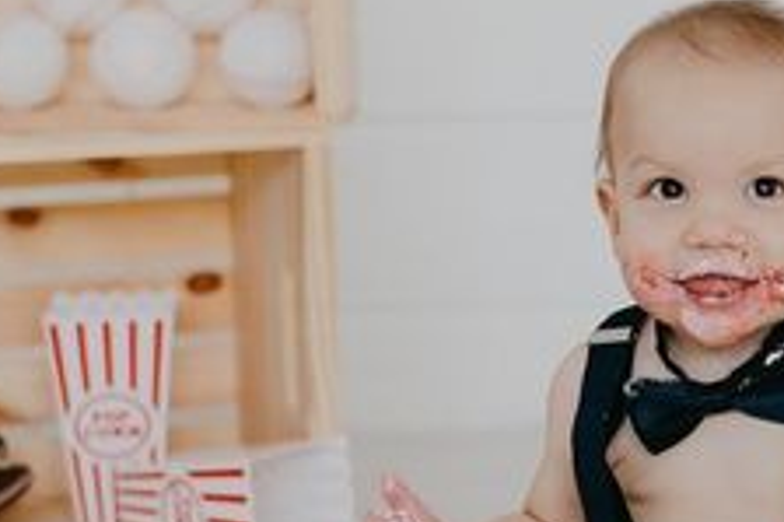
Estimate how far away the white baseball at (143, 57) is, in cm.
150.4
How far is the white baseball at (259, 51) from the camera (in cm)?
150.7
